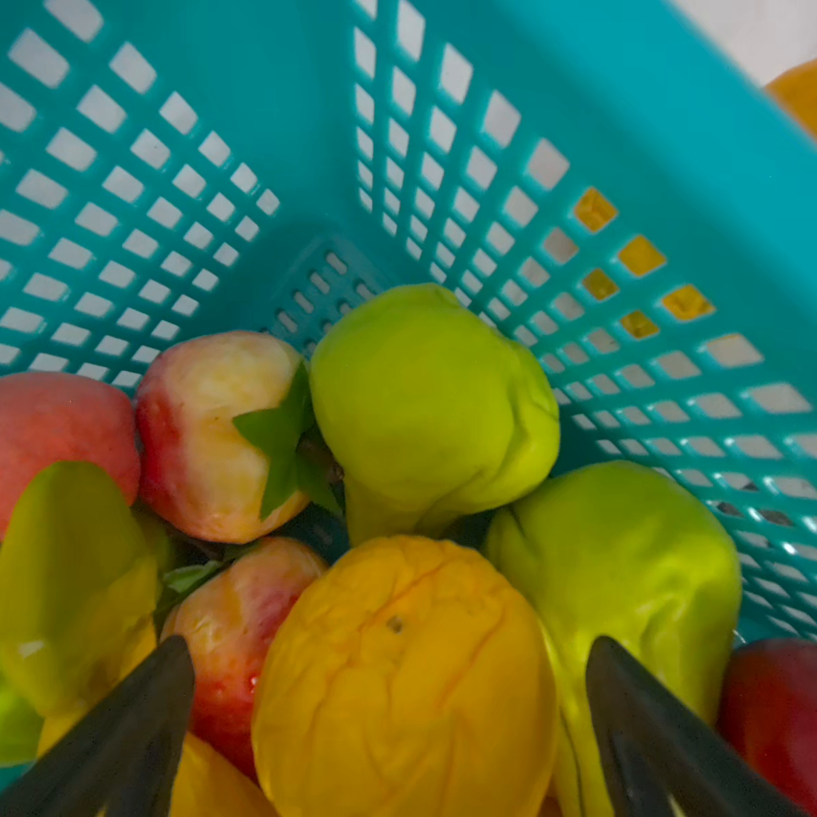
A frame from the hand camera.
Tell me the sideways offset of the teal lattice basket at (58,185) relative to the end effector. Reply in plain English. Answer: Laterally, the teal lattice basket lies away from the gripper tips by 73 mm left.
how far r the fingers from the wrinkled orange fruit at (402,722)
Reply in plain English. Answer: The separation between the fingertips and the wrinkled orange fruit at (402,722) measures 13 mm.
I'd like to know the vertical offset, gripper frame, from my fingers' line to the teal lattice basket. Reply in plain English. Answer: Aligning the fingers with the teal lattice basket, as seen in the wrist camera, takes a vertical move of 82 mm up.
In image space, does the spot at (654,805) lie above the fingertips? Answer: No.
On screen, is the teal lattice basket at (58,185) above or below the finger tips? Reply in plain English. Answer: In the camera image, the teal lattice basket at (58,185) is above the finger tips.
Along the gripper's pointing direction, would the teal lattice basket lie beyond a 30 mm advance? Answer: Yes
